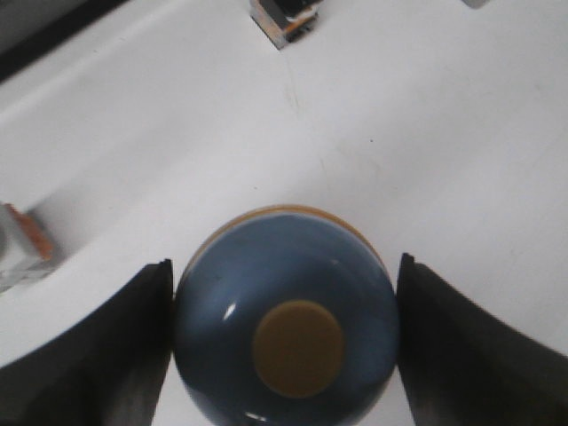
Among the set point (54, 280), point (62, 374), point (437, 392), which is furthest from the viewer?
point (54, 280)

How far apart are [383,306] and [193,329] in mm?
43

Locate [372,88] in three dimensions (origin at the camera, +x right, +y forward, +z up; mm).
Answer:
(56, 281, 68)

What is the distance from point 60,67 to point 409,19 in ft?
0.745

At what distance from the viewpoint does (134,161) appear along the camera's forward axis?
0.852 ft

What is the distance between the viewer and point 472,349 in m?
0.079

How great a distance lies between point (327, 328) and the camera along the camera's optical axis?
0.091 metres

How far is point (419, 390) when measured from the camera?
0.328 feet

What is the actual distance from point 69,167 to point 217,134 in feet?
0.288

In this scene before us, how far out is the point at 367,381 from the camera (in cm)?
9.5

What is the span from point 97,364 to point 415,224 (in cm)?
21.7

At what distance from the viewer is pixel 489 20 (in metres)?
0.301

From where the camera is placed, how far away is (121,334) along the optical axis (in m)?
0.085

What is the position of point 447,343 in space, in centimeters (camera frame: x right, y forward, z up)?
(3.2, 8.7, -3.0)

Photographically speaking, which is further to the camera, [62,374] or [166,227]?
[166,227]

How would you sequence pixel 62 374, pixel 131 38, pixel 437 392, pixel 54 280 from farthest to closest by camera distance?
pixel 131 38 > pixel 54 280 > pixel 437 392 > pixel 62 374

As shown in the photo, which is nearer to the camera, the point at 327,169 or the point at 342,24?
the point at 327,169

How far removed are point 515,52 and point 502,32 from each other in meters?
0.017

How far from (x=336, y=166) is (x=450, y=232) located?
7.9 centimetres

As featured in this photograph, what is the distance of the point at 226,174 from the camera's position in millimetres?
261

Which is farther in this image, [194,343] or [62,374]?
[194,343]

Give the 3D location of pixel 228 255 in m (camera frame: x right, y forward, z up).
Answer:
(-0.013, 0.098, -0.014)

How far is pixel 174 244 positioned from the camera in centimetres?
25.0
